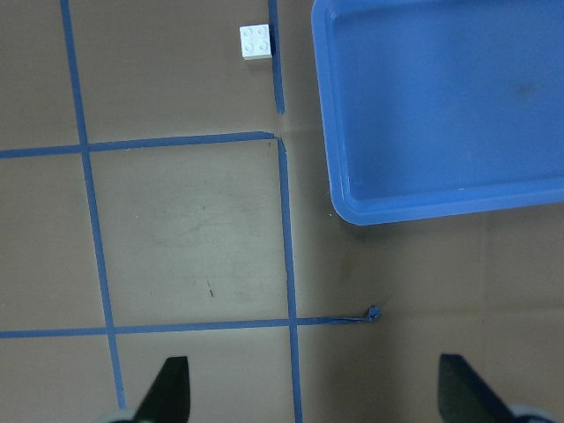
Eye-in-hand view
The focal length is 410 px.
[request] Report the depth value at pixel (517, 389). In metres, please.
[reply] 0.530 m
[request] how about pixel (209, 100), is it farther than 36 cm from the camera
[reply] yep
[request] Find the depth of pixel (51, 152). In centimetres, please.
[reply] 49.9 cm
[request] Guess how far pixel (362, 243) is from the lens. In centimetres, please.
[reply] 50.4 cm
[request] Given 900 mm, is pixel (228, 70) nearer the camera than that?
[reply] yep
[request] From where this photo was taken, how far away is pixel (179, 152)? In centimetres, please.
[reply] 49.4 cm
